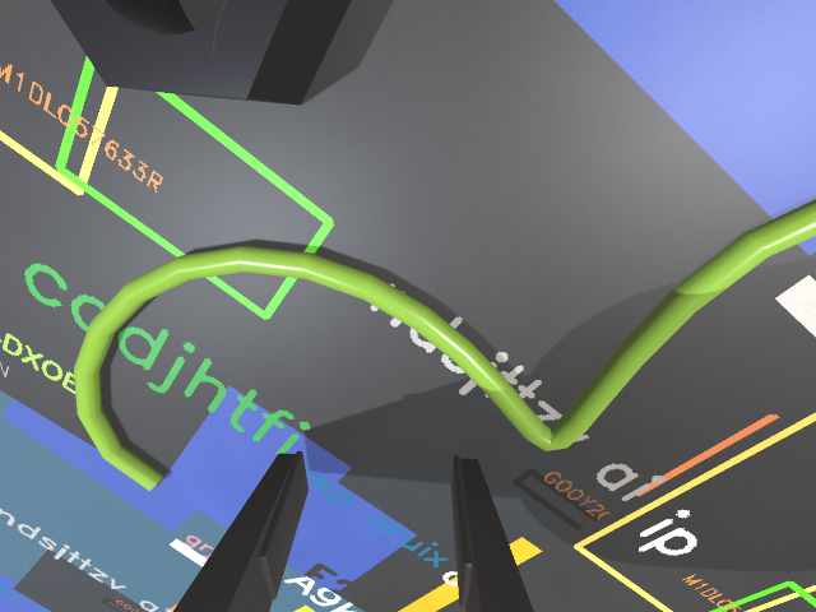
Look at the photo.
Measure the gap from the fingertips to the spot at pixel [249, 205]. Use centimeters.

7.7 cm from the fingertips.

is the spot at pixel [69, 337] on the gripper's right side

No.

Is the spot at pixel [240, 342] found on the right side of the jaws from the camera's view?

No.

